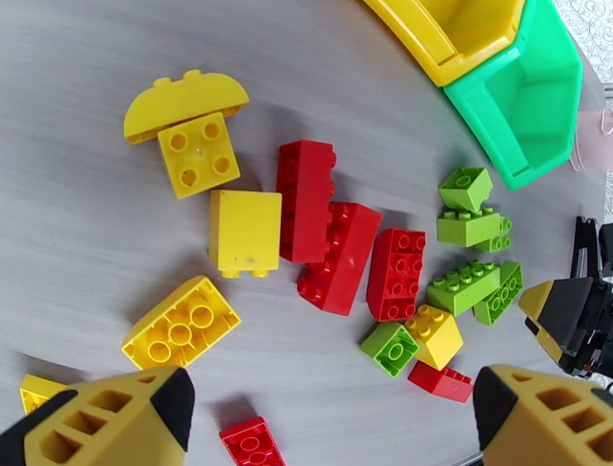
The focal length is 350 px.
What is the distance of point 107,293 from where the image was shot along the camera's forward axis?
0.168 metres

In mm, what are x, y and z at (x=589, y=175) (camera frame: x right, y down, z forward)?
(503, -102, 452)

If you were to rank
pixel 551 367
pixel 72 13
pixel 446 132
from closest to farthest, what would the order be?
pixel 72 13 < pixel 446 132 < pixel 551 367

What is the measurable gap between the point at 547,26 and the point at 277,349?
15.26 inches

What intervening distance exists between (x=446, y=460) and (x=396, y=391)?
190mm

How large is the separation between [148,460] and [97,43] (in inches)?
7.87

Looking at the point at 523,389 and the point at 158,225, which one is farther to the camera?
the point at 158,225

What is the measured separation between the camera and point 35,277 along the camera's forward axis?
0.146m

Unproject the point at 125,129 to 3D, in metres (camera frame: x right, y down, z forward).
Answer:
(-0.083, -0.047, 0.137)

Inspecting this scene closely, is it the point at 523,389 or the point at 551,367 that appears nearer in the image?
the point at 523,389

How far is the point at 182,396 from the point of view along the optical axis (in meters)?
0.089

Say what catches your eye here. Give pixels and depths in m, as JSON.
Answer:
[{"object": "yellow brick", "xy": [181, 323], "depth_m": 0.168}, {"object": "small red brick", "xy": [253, 450], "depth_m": 0.194}]

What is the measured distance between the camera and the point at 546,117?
261mm

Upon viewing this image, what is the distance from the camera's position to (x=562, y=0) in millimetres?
345

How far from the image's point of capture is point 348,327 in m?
0.242

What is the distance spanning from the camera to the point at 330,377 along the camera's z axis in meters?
0.239

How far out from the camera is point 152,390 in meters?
0.073

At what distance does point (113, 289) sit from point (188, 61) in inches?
5.30
